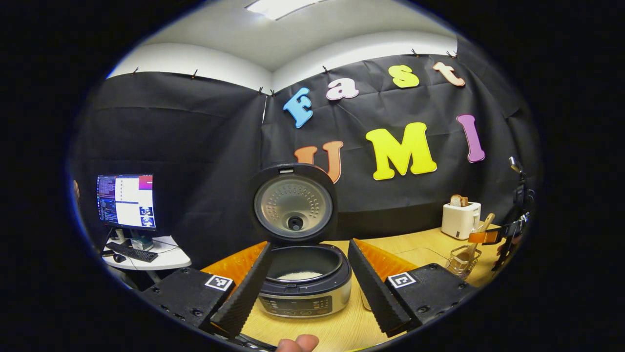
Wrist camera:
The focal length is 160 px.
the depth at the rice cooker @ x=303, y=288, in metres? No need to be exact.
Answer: 0.18 metres.
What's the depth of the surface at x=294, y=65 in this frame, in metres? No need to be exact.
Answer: 1.48 metres.
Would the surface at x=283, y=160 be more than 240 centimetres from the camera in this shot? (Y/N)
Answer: N.
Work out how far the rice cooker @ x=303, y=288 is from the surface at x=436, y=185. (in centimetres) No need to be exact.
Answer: 73 centimetres.
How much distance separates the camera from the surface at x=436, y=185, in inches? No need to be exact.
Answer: 22 inches.
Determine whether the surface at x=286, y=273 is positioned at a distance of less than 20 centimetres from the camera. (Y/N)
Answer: N.
